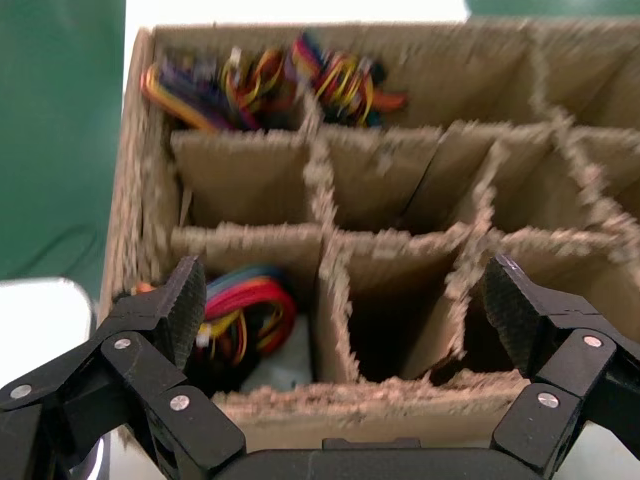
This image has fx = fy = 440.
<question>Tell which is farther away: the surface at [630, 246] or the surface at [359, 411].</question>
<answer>The surface at [630, 246].</answer>
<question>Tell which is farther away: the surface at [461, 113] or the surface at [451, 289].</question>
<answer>The surface at [461, 113].</answer>
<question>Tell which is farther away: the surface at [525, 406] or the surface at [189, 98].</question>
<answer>The surface at [189, 98].</answer>
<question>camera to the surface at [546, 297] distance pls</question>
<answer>Approximately 4.6 inches.</answer>
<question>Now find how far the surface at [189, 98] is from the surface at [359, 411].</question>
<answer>Approximately 7.9 inches.</answer>
